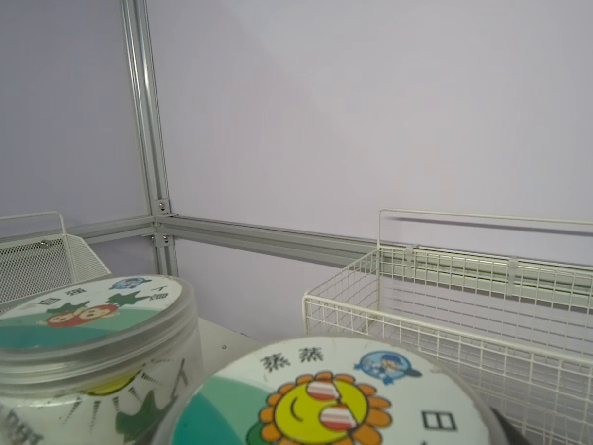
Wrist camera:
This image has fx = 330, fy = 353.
What distance is the spot at [165, 400] from the camera at?
Answer: About 14.5 cm
Estimate how far from the lens the spot at [334, 74] is.
Answer: About 41.1 cm
Calculate the distance from the spot at [149, 109] to the spot at [355, 424].
Answer: About 70.7 cm
What's the depth to the spot at [374, 242]?
Answer: About 40.7 cm
I'm trying to figure out if the spot at [149, 109] or the spot at [355, 424] is closer to the camera. Which?
Answer: The spot at [355, 424]
quick q: the spot at [302, 85] under 20 cm from the cam? (Y/N)
Answer: N
Let me know the depth of the spot at [233, 148].
Answer: About 54.9 cm
Distance, the spot at [233, 148] to the spot at [302, 85]?
Answer: About 16.3 cm
